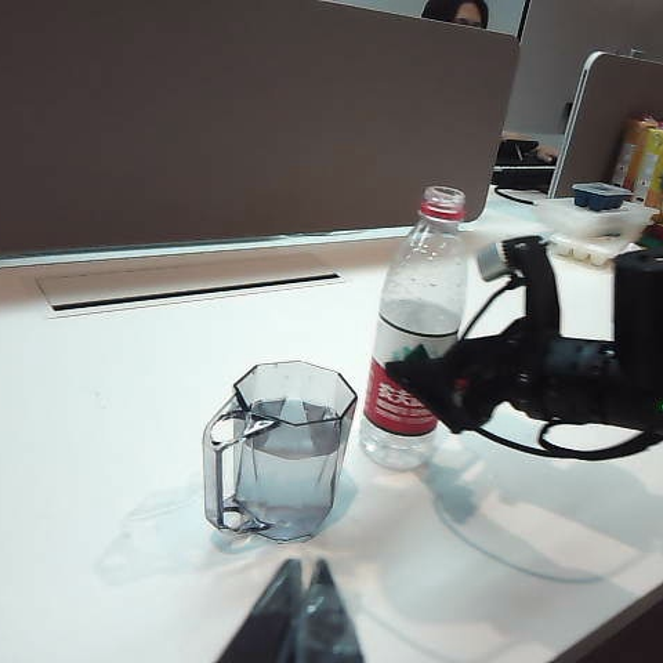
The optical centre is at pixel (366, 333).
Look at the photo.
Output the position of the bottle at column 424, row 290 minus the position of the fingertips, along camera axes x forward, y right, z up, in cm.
(36.3, 5.2, 6.9)
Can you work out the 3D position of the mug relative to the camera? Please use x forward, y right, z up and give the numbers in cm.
(38.8, -5.2, -5.8)
